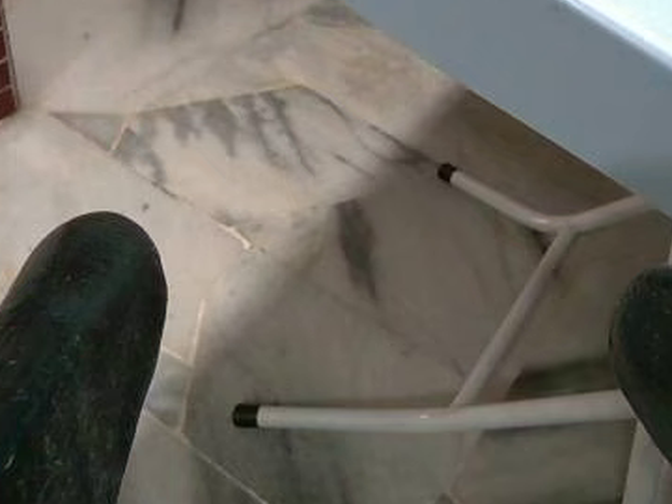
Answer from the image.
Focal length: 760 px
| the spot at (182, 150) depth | 1025 mm. |
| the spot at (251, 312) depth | 921 mm. |
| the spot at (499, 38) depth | 202 mm. |
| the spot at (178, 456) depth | 827 mm. |
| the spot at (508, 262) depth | 1041 mm. |
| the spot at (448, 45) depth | 212 mm. |
